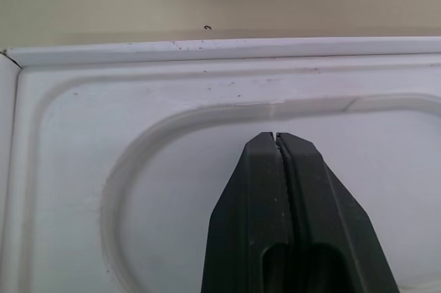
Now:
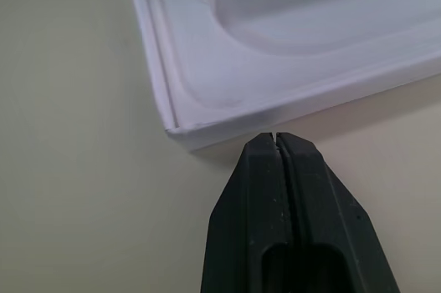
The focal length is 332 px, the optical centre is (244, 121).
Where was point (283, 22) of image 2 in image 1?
hidden
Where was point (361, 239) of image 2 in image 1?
on the gripper
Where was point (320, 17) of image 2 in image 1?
hidden
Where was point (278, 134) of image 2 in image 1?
on the gripper
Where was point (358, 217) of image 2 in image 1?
on the gripper
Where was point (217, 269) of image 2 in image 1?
on the gripper
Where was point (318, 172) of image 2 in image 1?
on the gripper
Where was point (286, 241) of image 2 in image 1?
on the gripper
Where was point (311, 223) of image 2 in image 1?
on the gripper
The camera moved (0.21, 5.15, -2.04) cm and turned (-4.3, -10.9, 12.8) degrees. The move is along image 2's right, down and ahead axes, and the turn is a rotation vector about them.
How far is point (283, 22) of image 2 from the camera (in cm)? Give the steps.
Match in image 1: hidden, so can't triangulate
Depth ≈ 11.4 cm
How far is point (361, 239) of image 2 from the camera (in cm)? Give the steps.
Match in image 1: it moves with the camera, so can't triangulate
Depth ≈ 6.0 cm
